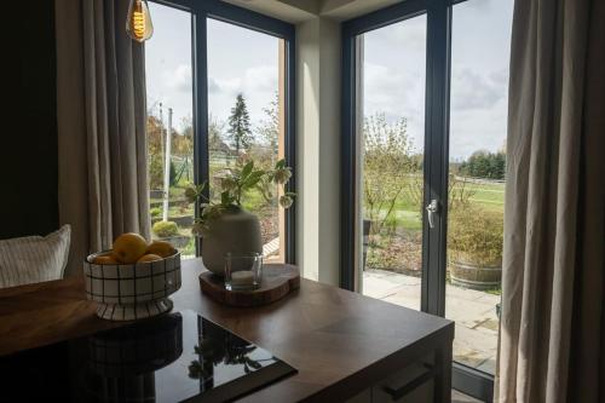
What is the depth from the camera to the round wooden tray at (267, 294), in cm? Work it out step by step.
Edges: (202, 292), (300, 280)
Real size across the view ≈ 31.2 cm
Apparent size = √((300 − 202)² + (292 − 280)²) = 99 px
Focal length ≈ 420 px
Distance from the camera = focal length × real size ÷ apparent size = 420 × 31.2 ÷ 99 = 132.4 cm
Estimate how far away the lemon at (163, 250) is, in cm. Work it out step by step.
Edges: (148, 245), (176, 252)
Real size across the view ≈ 7.8 cm
Apparent size = √((176 − 148)² + (252 − 245)²) = 29 px
Distance from the camera = focal length × real size ÷ apparent size = 420 × 7.8 ÷ 29 = 113.0 cm
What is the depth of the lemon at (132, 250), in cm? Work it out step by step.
Edges: (112, 247), (147, 247)
Real size across the view ≈ 9.3 cm
Apparent size = 147 − 112 = 35 px
Distance from the camera = focal length × real size ÷ apparent size = 420 × 9.3 ÷ 35 = 111.6 cm
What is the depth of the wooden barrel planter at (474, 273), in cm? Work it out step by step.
Edges: (448, 273), (501, 278)
Real size across the view ≈ 31.3 cm
Apparent size = √((501 − 448)² + (278 − 273)²) = 53 px
Distance from the camera = focal length × real size ÷ apparent size = 420 × 31.3 ÷ 53 = 248.0 cm
